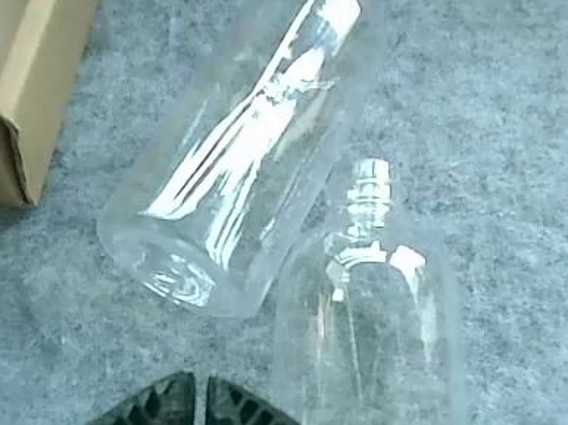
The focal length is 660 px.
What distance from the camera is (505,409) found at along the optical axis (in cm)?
16.9

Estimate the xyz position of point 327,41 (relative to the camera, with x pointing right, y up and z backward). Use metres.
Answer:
(0.013, 0.054, -0.216)

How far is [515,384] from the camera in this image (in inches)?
6.82

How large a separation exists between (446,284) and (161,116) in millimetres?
93

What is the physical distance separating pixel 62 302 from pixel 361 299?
0.08 metres

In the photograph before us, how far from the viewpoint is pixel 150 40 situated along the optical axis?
8.05 inches

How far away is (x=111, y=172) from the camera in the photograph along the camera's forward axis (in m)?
0.18

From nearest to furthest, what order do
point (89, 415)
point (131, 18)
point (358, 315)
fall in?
point (89, 415) < point (358, 315) < point (131, 18)

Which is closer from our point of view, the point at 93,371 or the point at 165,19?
the point at 93,371

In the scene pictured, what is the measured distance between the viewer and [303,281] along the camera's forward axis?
0.18 metres

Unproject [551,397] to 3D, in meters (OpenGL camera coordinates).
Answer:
(0.069, -0.048, -0.173)

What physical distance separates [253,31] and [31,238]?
9.5cm

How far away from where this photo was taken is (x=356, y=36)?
0.719 feet

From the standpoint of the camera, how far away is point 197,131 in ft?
0.63

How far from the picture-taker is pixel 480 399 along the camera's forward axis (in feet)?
0.56

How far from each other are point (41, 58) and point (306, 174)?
7.7cm

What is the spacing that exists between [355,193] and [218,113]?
0.151ft

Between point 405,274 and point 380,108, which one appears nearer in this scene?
point 405,274

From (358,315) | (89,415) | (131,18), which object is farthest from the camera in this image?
(131,18)

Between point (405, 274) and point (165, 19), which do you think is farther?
point (165, 19)

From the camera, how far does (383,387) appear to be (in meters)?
0.17

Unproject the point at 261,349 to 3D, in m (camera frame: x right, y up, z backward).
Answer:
(-0.006, -0.035, -0.165)
